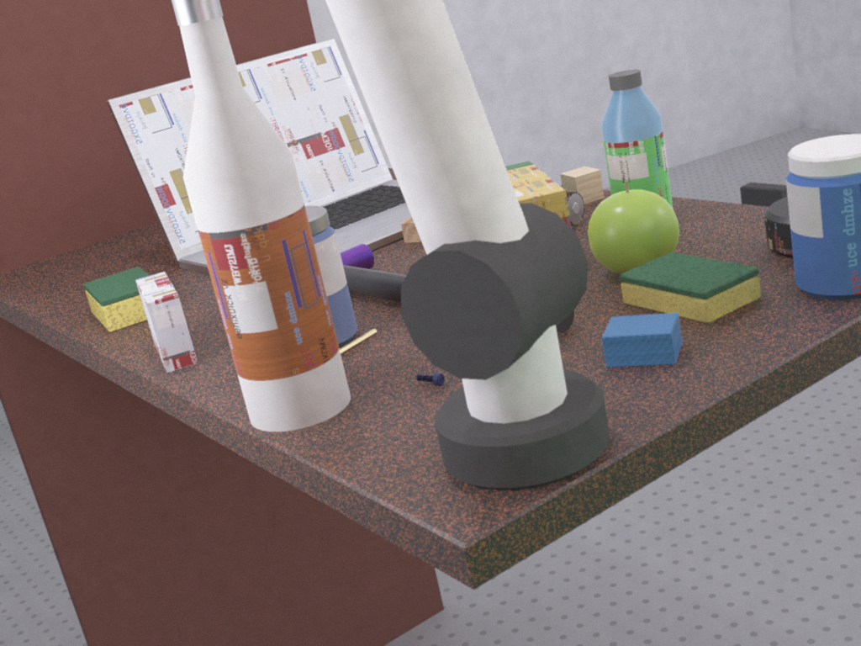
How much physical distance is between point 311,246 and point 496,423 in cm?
20.7

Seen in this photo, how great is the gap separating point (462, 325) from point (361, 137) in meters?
0.859

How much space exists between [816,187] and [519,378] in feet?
0.974

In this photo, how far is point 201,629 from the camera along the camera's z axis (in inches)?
67.53

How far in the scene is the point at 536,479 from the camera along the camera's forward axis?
65.3 cm

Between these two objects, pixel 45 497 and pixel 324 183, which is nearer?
pixel 324 183

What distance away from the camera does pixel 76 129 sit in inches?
58.34

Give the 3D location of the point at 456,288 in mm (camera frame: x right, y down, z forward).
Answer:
(14, -19, 630)

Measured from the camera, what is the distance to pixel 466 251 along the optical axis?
24.39 inches

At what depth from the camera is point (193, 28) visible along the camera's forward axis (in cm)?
73.5

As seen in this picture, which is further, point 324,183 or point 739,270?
point 324,183

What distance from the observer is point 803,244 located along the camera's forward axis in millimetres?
831

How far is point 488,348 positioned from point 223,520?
1161 mm

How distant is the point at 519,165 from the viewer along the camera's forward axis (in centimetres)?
125.7

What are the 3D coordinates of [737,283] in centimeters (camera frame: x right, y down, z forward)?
(22.9, -2.9, 84.6)

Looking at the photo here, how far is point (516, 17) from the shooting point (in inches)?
163.58

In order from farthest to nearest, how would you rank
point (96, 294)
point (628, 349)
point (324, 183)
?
1. point (324, 183)
2. point (96, 294)
3. point (628, 349)
